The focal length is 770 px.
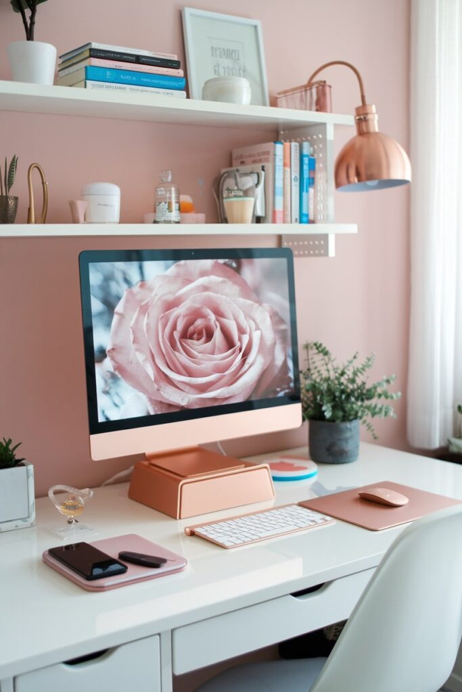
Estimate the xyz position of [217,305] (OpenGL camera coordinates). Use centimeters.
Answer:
(-3, 9, -180)

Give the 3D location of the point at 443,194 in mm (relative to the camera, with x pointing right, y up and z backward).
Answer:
(660, 472, -2402)

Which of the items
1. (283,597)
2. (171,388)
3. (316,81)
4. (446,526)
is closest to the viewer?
(446,526)

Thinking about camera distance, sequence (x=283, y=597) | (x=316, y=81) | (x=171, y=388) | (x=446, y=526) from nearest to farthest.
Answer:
(x=446, y=526) → (x=283, y=597) → (x=171, y=388) → (x=316, y=81)

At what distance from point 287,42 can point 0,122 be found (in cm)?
88

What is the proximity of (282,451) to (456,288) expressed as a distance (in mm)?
795

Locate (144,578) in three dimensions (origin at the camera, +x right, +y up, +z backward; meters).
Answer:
(-0.15, -0.39, -1.31)

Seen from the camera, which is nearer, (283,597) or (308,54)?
(283,597)

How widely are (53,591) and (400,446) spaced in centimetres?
155

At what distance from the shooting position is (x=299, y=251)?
2209 millimetres

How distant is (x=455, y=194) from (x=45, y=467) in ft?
4.89

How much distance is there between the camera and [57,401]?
1.85m

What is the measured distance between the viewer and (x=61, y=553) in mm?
1387

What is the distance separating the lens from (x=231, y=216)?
194 cm

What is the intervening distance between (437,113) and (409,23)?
1.04ft

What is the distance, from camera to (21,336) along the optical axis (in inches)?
70.4

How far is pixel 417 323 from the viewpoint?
246cm

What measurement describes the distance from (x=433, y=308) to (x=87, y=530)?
1.35 m

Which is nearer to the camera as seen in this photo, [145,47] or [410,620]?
[410,620]

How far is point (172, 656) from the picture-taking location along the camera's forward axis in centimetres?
121

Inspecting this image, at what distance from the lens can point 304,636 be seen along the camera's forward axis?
2.15 m

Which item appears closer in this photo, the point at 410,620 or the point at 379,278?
the point at 410,620

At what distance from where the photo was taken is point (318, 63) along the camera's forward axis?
224 cm
